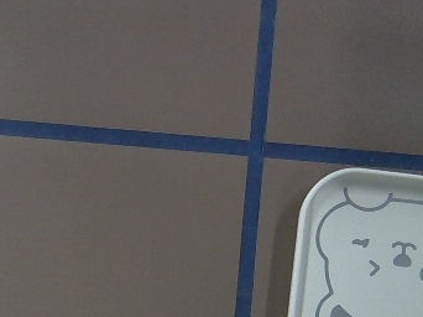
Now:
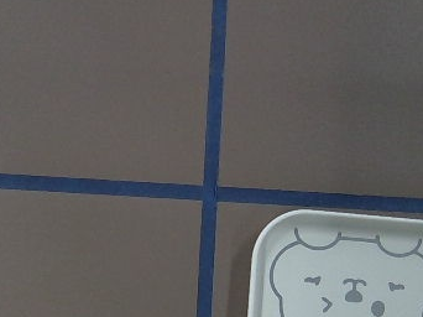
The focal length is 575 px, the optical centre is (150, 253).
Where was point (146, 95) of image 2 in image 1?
[193, 43]
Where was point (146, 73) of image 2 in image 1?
[193, 19]
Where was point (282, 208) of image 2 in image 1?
[331, 166]
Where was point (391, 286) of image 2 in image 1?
out of view
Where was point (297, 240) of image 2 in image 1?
[346, 200]
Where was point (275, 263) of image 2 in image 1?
[322, 223]
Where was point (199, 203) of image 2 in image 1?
[245, 159]
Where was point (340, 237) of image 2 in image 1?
[391, 198]
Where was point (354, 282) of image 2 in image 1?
[403, 246]
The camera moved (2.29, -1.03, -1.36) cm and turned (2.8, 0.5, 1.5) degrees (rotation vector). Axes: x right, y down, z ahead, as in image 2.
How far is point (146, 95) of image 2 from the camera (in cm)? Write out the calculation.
In image 1: (193, 43)
Lens distortion: small
Corrected for the turn = (193, 43) rotated by (-2.8, -0.5, -1.5) degrees = (182, 73)
Parallax in x = 182 - 146 = 36 px
Pixels from centre = 182 - 150 = 32 px
Depth = (focal length * move right - pixels from centre * move ahead) / parallax = (575 * 2.29 - 32 * (-1.36)) / 36 = (1316.75 - (-43.52)) / 36 = 1360.27 / 36 = 37.8 cm
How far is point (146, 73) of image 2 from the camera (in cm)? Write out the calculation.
In image 1: (193, 19)
Lens distortion: small
Corrected for the turn = (193, 19) rotated by (-2.8, -0.5, -1.5) degrees = (182, 50)
Parallax in x = 182 - 146 = 36 px
Pixels from centre = 182 - 150 = 32 px
Depth = (focal length * move right - pixels from centre * move ahead) / parallax = (575 * 2.29 - 32 * (-1.36)) / 36 = (1316.75 - (-43.52)) / 36 = 1360.27 / 36 = 37.8 cm
